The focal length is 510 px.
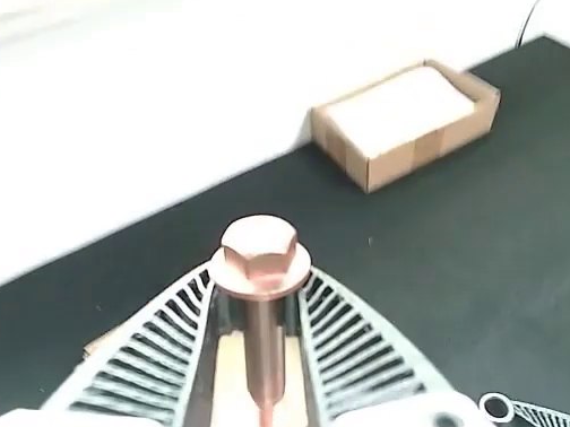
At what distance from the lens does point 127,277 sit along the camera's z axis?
583mm

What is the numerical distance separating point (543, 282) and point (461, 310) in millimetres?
99

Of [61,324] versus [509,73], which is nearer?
[61,324]

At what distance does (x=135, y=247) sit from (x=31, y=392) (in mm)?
181

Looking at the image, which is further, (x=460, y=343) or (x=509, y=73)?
(x=509, y=73)

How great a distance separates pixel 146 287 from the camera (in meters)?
0.574

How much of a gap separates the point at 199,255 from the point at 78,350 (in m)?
0.155

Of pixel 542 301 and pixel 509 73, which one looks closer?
pixel 542 301

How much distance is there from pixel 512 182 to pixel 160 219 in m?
0.448

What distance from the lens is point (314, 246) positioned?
0.586 m

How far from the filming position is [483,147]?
0.705 m

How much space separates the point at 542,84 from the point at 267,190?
1.628 feet

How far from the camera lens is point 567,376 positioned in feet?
1.556

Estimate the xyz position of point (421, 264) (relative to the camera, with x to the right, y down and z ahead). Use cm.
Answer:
(14.9, 5.6, 56.5)

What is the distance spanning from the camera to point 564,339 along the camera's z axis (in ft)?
1.640

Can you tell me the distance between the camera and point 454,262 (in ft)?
1.855

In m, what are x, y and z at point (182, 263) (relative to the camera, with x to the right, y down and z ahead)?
(-0.116, 0.057, 0.593)

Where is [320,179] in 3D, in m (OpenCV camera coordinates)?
(0.046, -0.045, 0.665)

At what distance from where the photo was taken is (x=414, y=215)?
0.617 metres

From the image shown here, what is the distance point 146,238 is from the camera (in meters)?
0.621

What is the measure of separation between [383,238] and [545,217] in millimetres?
199
